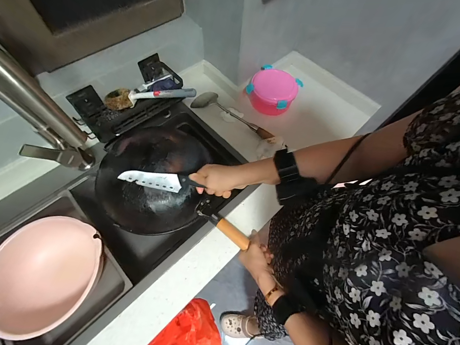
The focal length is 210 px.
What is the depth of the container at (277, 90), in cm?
71.3
